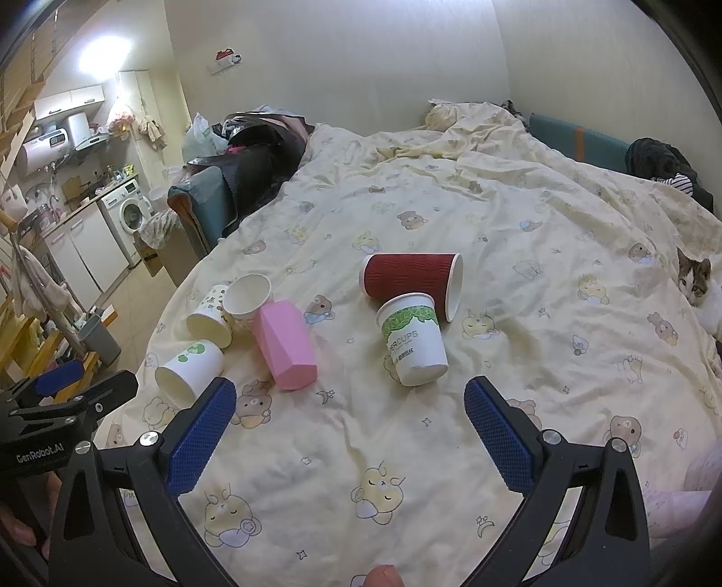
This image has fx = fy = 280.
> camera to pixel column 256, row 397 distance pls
~30.1cm
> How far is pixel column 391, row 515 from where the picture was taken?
~17.4cm
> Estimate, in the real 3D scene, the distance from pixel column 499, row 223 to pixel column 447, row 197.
~19.5cm
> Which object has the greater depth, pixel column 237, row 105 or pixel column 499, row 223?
pixel column 237, row 105
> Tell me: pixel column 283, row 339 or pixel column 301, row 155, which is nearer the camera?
pixel column 283, row 339
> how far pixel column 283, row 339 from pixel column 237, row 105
~167.8cm
